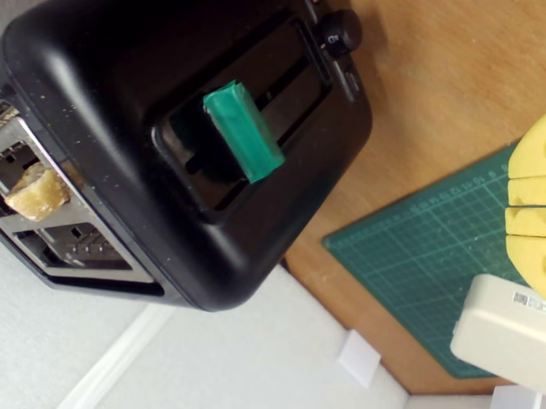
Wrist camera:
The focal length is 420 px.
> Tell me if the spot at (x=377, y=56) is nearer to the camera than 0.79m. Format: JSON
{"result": true}
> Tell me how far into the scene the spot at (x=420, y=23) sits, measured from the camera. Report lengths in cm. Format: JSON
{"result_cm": 39.3}
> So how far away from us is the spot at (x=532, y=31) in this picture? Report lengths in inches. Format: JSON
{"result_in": 13.8}
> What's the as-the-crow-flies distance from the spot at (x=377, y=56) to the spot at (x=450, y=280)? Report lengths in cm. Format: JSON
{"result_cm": 31.6}
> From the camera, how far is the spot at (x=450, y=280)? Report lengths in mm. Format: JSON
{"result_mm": 569}
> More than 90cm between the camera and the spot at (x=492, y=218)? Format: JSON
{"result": false}
